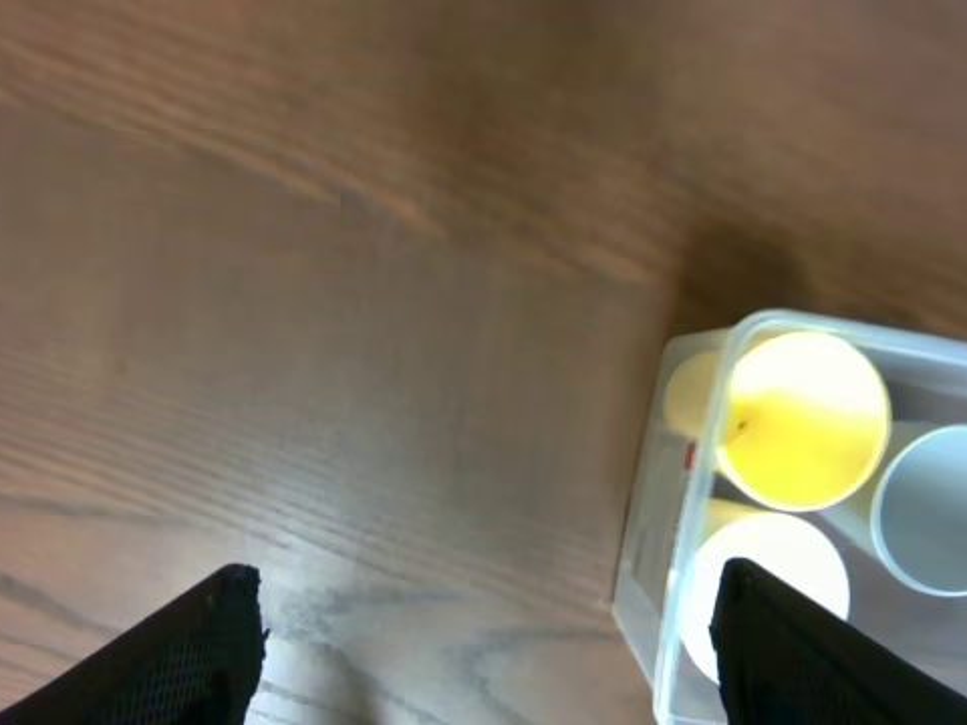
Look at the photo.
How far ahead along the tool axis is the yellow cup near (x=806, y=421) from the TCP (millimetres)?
190mm
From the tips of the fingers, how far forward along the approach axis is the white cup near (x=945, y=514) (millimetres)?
174mm
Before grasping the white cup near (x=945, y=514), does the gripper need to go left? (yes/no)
no
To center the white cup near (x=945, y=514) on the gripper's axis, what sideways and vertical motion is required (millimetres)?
224mm right; 127mm down
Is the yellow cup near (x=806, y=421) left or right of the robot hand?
right
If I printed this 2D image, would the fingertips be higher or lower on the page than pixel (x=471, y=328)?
lower
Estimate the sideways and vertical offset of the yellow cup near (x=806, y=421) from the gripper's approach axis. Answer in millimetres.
155mm right; 85mm down
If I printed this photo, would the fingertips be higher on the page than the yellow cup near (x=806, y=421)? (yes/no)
no
